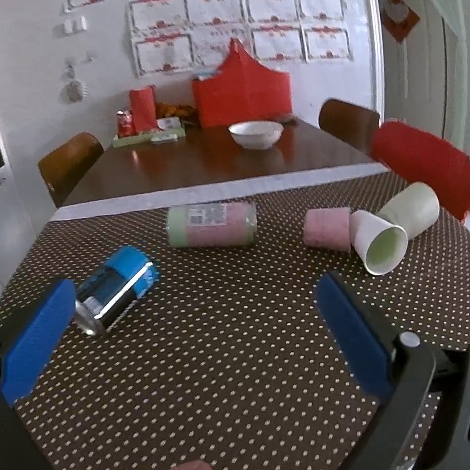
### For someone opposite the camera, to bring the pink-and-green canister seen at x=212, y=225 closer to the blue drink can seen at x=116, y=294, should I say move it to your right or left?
right

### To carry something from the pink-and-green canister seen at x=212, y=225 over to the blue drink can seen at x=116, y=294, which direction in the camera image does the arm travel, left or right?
left

